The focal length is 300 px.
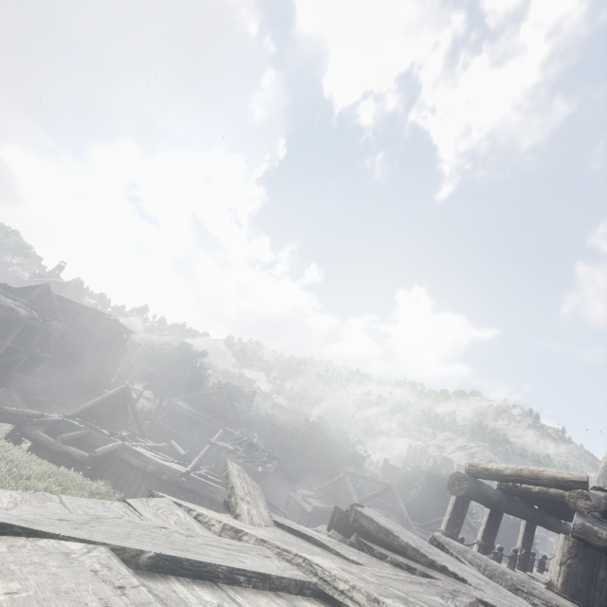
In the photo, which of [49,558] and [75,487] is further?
[75,487]

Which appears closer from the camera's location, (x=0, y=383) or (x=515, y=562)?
(x=515, y=562)

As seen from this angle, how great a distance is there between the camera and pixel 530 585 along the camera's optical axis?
382 cm

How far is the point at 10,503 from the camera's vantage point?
196 cm

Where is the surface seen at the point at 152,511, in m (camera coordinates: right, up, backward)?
(-1.28, -1.76, -2.57)

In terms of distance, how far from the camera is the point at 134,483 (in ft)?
60.4

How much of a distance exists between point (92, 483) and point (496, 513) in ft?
50.6

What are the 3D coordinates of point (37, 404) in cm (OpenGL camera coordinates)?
(-2426, -921, -2767)

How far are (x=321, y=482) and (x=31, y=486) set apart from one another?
35.1 m

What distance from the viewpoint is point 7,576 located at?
3.27 ft

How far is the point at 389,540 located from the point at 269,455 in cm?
2250

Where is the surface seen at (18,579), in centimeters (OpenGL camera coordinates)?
(-93, -90, -99)

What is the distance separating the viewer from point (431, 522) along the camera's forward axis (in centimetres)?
3198

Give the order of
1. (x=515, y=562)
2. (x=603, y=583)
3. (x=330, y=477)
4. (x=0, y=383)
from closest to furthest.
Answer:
(x=603, y=583), (x=515, y=562), (x=0, y=383), (x=330, y=477)

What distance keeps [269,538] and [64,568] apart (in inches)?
61.6

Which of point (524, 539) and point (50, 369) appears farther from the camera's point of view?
point (50, 369)

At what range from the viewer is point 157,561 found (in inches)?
59.5

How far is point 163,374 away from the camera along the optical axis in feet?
157

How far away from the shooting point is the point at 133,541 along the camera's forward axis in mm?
1579

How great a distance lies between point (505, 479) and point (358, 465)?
116 feet

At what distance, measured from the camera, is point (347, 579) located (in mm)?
1658

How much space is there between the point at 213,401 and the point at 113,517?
40201mm

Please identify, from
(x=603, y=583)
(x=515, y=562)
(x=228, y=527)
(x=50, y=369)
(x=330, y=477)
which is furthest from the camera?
(x=330, y=477)
